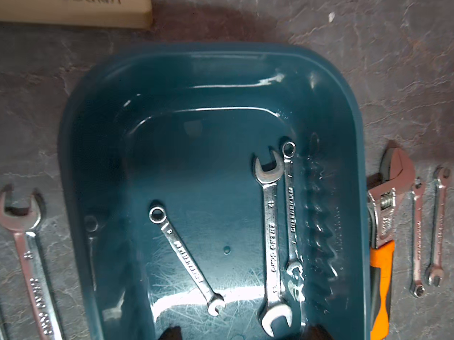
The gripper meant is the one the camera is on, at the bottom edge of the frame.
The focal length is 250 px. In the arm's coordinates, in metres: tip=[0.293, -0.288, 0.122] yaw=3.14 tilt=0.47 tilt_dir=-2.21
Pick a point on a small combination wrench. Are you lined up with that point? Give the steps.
Small combination wrench: pixel (187, 260)
Going straight down, the gripper lands at: (206, 253)
Gap right in the image ≈ -0.015 m
Gap up in the image ≈ -0.003 m
Image right, in the arm's axes = (cos(yaw), sin(yaw)) = (cos(3.14), sin(3.14)) = (-1.000, 0.002)
Image up, in the arm's axes = (-sin(yaw), cos(yaw)) = (-0.002, -1.000)
Move = gap right · image right + gap up · image up = -0.015 · (-1.000, 0.002) + (-0.003) · (-0.002, -1.000) = (0.015, 0.003) m
New position = tip + move = (0.293, -0.288) + (0.015, 0.003) = (0.308, -0.285) m
Length of the move = √(0.015² + 0.003²) = 0.015 m
Lined up (within 0.02 m)? 0.015 < 0.02, so yes
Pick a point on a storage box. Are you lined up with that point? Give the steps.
Storage box: pixel (356, 135)
Going straight down, the gripper lands at: (206, 253)
Gap right in the image ≈ 0.084 m
Gap up in the image ≈ 0.081 m
Image right, in the arm's axes = (cos(yaw), sin(yaw)) = (cos(3.14), sin(3.14)) = (-1.000, 0.002)
Image up, in the arm's axes = (-sin(yaw), cos(yaw)) = (-0.002, -1.000)
Move = gap right · image right + gap up · image up = 0.084 · (-1.000, 0.002) + 0.081 · (-0.002, -1.000) = (-0.084, -0.081) m
New position = tip + move = (0.293, -0.288) + (-0.084, -0.081) = (0.209, -0.369) m
Length of the move = √((-0.084)² + (-0.081)²) = 0.117 m
Lined up (within 0.02 m)? 0.117 ≥ 0.02, so no
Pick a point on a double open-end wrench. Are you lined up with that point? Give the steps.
Double open-end wrench: pixel (271, 243)
Going straight down, the gripper lands at: (206, 253)
Gap right in the image ≈ 0.054 m
Gap up in the image ≈ 0.004 m
Image right, in the arm's axes = (cos(yaw), sin(yaw)) = (cos(3.14), sin(3.14)) = (-1.000, 0.002)
Image up, in the arm's axes = (-sin(yaw), cos(yaw)) = (-0.002, -1.000)
Move = gap right · image right + gap up · image up = 0.054 · (-1.000, 0.002) + 0.004 · (-0.002, -1.000) = (-0.054, -0.004) m
New position = tip + move = (0.293, -0.288) + (-0.054, -0.004) = (0.239, -0.292) m
Length of the move = √((-0.054)² + (-0.004)²) = 0.054 m
Lined up (within 0.02 m)? 0.054 ≥ 0.02, so no
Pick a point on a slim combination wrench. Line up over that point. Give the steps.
Slim combination wrench: pixel (291, 209)
Going straight down, the gripper lands at: (206, 253)
Gap right in the image ≈ 0.073 m
Gap up in the image ≈ 0.031 m
Image right, in the arm's axes = (cos(yaw), sin(yaw)) = (cos(3.14), sin(3.14)) = (-1.000, 0.002)
Image up, in the arm's axes = (-sin(yaw), cos(yaw)) = (-0.002, -1.000)
Move = gap right · image right + gap up · image up = 0.073 · (-1.000, 0.002) + 0.031 · (-0.002, -1.000) = (-0.073, -0.031) m
New position = tip + move = (0.293, -0.288) + (-0.073, -0.031) = (0.220, -0.319) m
Length of the move = √((-0.073)² + (-0.031)²) = 0.079 m
Lined up already (within 0.02 m)? 0.079 ≥ 0.02, so no
